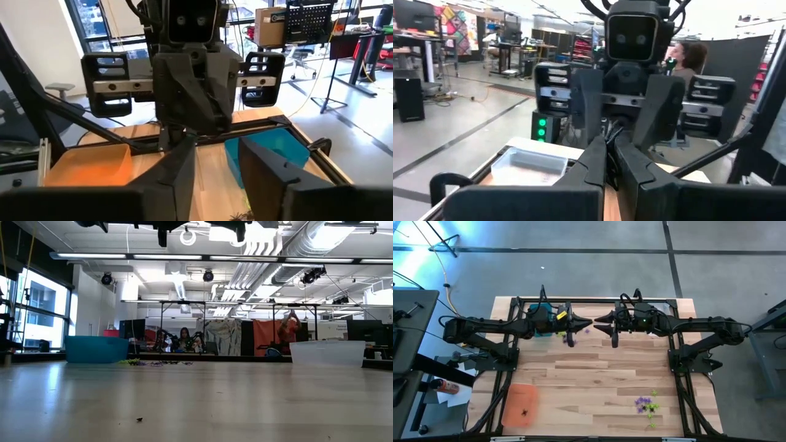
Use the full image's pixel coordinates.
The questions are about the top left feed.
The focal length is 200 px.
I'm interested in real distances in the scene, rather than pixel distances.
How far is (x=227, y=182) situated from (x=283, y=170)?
46.8 centimetres

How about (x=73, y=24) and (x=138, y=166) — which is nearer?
(x=138, y=166)

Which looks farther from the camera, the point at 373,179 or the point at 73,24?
the point at 73,24

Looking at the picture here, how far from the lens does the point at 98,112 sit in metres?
0.178

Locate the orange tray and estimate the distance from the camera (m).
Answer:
(93, 162), 0.570 m

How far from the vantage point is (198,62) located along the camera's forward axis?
7.24 inches

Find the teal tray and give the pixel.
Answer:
(287,145)

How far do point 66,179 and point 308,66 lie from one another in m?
3.547

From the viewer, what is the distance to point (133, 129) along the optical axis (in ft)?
2.478

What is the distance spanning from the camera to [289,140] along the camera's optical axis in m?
0.551

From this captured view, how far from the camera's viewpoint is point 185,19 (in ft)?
0.587

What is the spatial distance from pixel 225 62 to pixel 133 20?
3015mm

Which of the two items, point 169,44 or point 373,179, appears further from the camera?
point 373,179

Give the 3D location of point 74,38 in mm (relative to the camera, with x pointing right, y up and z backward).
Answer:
(-1885, 1077, -2955)

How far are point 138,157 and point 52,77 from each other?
126.43 inches

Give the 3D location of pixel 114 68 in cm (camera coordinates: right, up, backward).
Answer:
(-7.5, 3.7, -17.4)

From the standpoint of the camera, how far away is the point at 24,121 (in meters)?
1.544

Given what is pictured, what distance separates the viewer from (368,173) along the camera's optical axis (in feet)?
5.084

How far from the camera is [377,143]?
181.4 centimetres
